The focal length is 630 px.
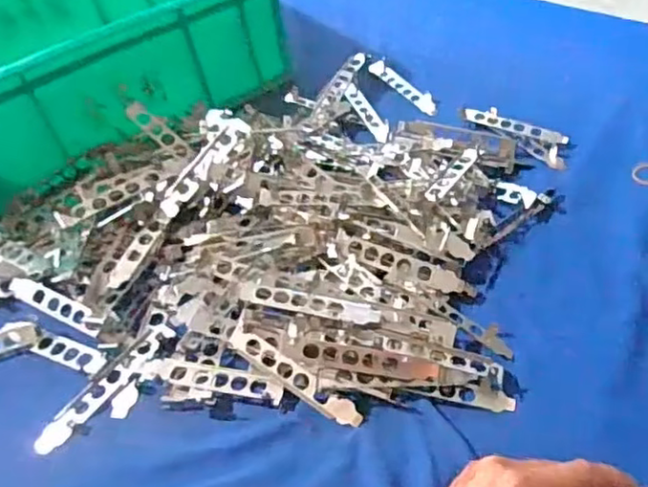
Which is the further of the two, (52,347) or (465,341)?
(52,347)

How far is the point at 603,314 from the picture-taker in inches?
19.52

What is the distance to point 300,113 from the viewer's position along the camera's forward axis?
2.381 feet

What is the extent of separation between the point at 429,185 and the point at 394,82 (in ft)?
0.76

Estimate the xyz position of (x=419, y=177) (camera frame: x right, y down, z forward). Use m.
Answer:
(0.095, -0.064, 0.602)

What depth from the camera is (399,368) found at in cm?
47.9

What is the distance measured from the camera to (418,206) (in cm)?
57.4

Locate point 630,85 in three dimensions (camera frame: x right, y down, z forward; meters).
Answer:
(0.369, -0.190, 0.702)

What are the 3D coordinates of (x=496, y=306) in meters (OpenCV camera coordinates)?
(0.148, 0.053, 0.519)

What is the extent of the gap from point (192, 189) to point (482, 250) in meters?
0.28

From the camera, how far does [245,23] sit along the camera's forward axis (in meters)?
0.73

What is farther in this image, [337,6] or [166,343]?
[337,6]

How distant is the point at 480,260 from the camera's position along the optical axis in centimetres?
55.4

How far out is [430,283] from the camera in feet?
1.75

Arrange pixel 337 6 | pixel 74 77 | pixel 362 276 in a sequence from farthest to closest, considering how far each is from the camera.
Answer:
pixel 337 6 → pixel 74 77 → pixel 362 276

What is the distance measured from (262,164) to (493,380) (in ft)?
1.01

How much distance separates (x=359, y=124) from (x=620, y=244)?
323mm

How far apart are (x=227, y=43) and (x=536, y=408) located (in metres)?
0.52

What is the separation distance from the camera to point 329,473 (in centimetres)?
45.7

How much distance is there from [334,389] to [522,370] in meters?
0.14

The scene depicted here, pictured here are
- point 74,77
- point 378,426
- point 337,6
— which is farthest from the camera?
point 337,6

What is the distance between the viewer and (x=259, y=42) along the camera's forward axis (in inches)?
29.89

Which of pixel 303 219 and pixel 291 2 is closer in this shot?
pixel 303 219
